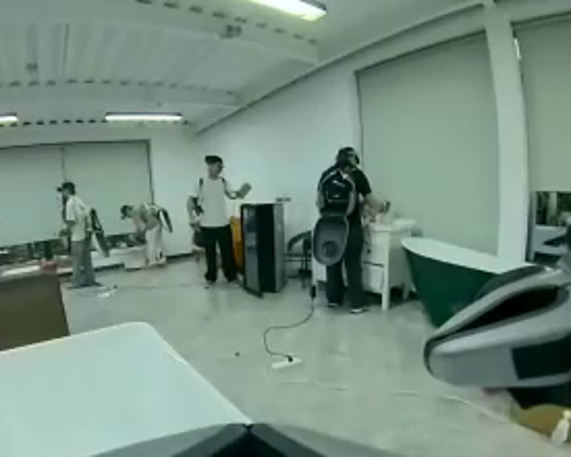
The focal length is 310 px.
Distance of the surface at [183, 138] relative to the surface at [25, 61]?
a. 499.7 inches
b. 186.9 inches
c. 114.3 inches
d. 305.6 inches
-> c
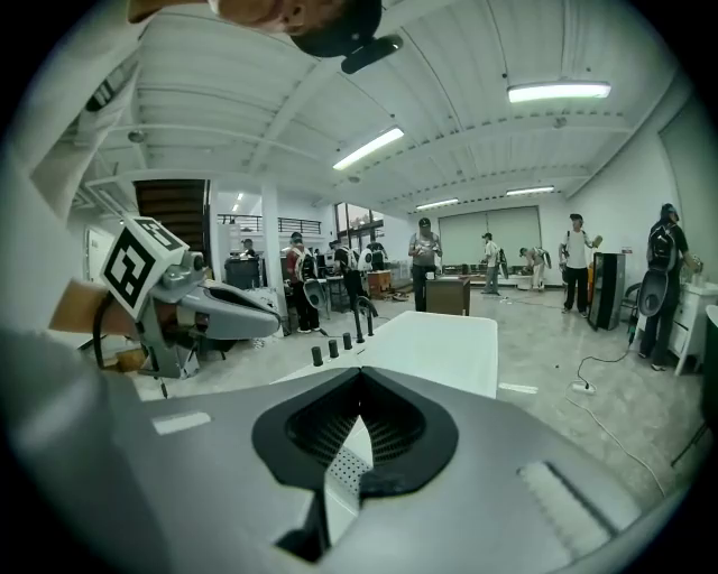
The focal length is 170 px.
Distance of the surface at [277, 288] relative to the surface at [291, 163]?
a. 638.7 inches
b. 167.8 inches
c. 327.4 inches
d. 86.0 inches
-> d
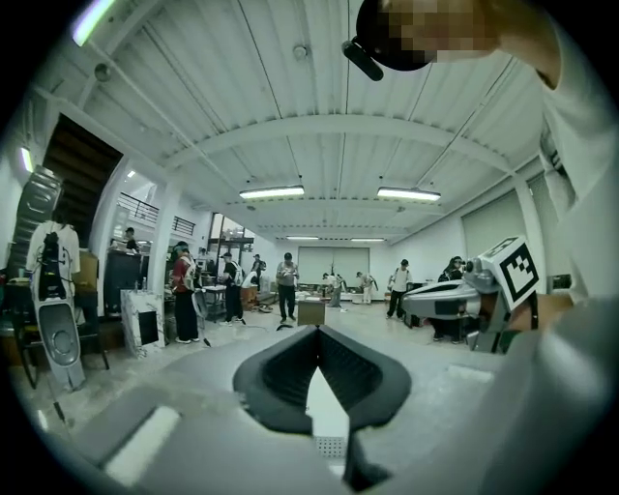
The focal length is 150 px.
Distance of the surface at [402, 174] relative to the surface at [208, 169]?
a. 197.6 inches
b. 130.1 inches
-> b
